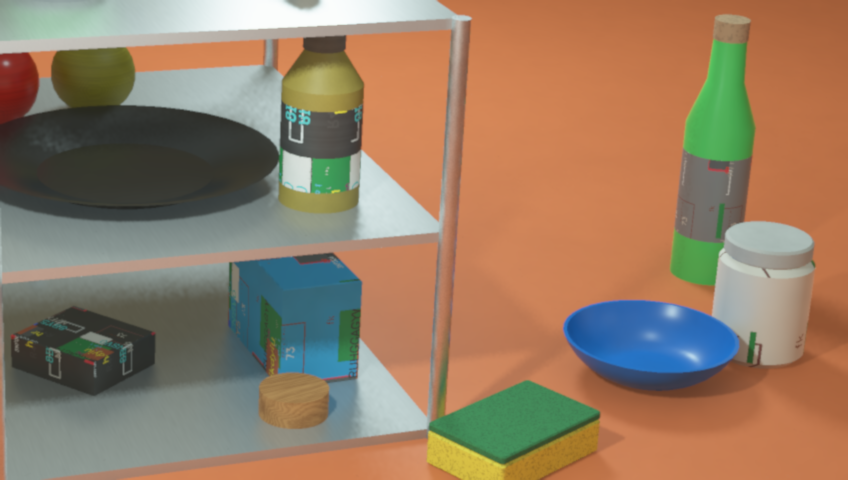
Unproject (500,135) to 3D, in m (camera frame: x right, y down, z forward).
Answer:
(0.081, -0.110, 2.063)

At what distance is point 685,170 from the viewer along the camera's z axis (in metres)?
1.689

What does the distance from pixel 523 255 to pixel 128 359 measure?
0.436 metres

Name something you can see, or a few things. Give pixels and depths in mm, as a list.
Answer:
- box [83, 350]: 1433 mm
- bowl [650, 343]: 1569 mm

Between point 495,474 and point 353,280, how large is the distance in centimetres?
20.2

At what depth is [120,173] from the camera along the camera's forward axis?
141.4 centimetres

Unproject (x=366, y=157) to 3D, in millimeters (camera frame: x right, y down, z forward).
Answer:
(-44, -63, 1488)

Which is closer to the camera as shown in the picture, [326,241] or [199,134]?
[326,241]

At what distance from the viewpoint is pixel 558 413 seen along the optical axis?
1.386 metres

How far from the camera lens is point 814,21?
2580 millimetres

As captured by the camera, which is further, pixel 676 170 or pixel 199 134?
pixel 676 170

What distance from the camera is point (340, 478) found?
53.01 inches

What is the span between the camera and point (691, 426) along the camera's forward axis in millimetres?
1450

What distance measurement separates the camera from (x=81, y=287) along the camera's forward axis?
1.609m

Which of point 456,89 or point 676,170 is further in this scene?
point 676,170

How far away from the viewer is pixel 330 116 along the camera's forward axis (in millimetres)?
1346

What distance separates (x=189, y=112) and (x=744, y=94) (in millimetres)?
480

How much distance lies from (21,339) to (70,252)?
192mm
